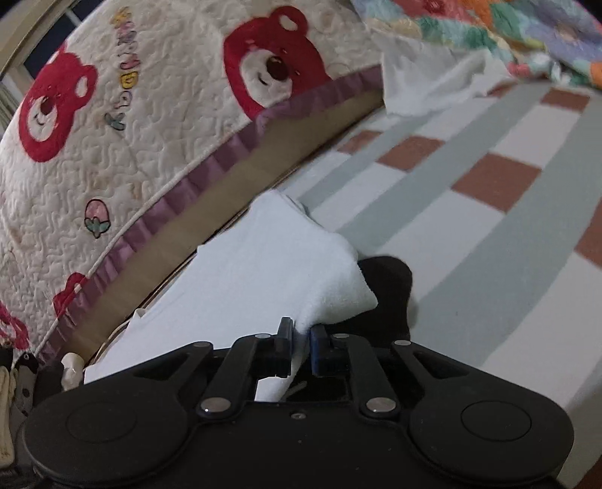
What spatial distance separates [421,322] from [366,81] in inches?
18.79

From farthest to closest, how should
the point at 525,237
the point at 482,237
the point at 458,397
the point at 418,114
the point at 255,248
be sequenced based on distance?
the point at 418,114 > the point at 255,248 > the point at 482,237 > the point at 525,237 > the point at 458,397

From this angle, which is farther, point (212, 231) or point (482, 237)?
point (212, 231)

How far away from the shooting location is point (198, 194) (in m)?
0.466

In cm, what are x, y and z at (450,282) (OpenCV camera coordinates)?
(9.9, 1.5, 16.3)

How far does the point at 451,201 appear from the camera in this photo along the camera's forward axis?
20.9cm

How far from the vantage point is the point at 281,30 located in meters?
0.362

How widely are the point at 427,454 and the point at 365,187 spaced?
0.295 m

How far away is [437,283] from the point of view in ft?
0.558

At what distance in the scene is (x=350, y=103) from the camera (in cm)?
46.6

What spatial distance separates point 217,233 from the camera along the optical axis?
51.8cm

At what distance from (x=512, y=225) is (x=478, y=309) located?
71 mm

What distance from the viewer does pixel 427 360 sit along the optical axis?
7.9cm

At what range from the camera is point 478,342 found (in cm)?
12.7

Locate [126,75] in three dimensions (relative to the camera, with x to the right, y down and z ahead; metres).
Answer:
(-0.298, -0.321, 0.341)

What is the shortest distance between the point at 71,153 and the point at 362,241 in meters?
0.527

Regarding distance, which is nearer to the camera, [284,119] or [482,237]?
[482,237]

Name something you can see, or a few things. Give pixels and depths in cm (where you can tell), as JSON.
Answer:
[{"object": "white garment", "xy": [263, 271], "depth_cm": 25.8}, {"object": "flowery coverlet", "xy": [489, 26]}, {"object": "bear-print quilt", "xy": [150, 98], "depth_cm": 37.3}, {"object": "checked blanket", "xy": [489, 210], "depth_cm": 17.7}, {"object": "crumpled white cloth", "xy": [421, 87], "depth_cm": 37.0}]
